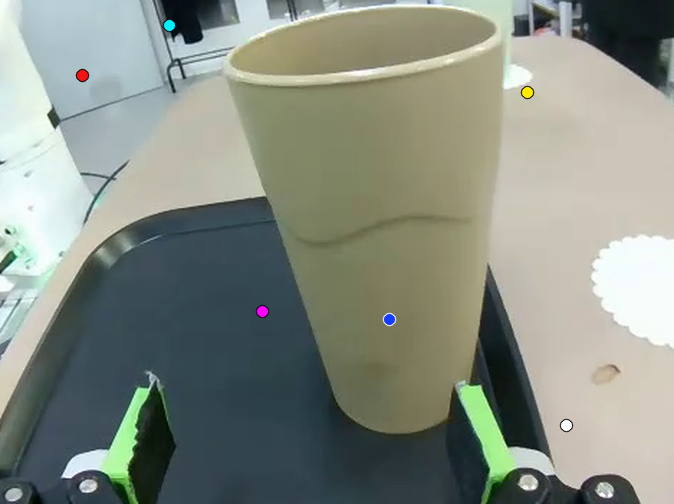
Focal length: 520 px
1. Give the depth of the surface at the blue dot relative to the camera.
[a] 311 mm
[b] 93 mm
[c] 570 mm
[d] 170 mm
[d]
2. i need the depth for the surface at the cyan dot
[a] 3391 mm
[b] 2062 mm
[a]
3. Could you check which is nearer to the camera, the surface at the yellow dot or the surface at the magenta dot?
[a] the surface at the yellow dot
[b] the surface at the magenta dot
[b]
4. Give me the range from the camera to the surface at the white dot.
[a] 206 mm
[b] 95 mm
[a]
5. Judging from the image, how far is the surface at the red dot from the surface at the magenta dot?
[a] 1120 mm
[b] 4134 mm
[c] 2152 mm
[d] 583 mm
[b]
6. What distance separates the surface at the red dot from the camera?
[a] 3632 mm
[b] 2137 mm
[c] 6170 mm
[a]
